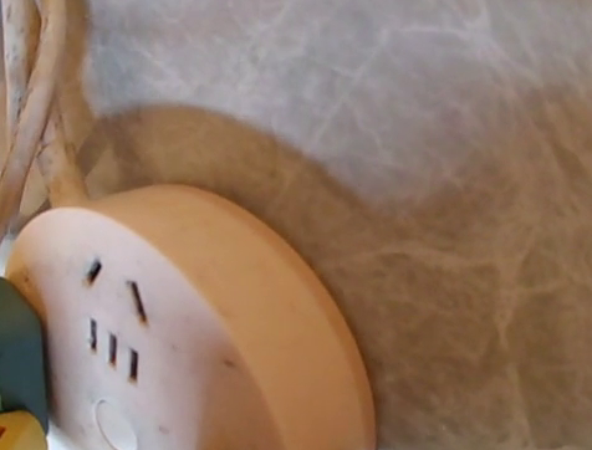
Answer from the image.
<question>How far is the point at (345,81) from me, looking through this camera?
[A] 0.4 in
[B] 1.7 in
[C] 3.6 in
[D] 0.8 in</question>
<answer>C</answer>
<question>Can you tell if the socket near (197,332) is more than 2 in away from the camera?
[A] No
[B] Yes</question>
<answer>B</answer>
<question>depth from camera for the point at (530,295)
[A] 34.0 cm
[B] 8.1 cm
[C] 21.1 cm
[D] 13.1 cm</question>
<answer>B</answer>
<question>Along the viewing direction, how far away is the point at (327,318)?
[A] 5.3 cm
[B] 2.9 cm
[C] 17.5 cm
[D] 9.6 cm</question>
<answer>D</answer>
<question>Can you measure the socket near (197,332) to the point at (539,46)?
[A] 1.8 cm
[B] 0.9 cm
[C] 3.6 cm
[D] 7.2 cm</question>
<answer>D</answer>
